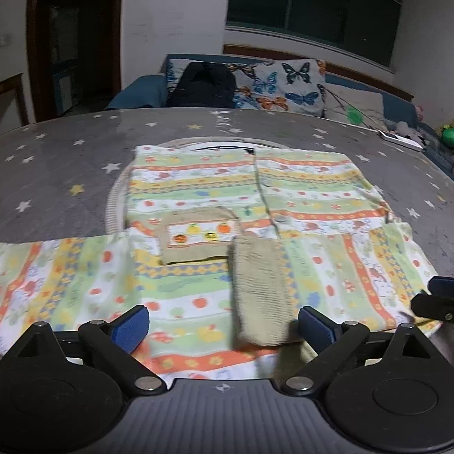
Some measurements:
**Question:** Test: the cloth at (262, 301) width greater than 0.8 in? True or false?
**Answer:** true

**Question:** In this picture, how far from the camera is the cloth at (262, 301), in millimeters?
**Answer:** 170 mm

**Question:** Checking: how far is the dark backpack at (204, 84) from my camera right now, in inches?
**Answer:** 46.2 in

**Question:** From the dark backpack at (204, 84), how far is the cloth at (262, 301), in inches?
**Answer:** 53.0 in

